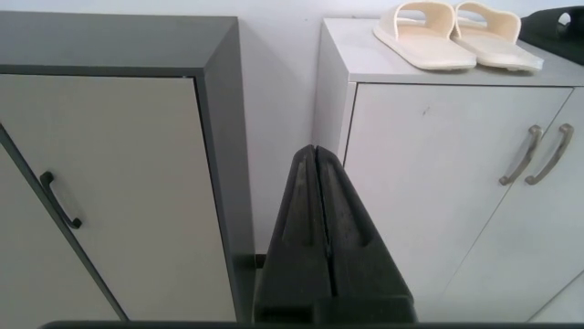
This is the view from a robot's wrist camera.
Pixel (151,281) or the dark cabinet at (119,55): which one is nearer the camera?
The dark cabinet at (119,55)
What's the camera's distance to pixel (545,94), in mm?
368 mm
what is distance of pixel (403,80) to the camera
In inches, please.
14.1 in
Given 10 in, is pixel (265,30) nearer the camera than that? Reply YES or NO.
NO
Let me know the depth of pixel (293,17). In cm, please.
59.5 cm
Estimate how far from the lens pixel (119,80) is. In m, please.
0.370 m
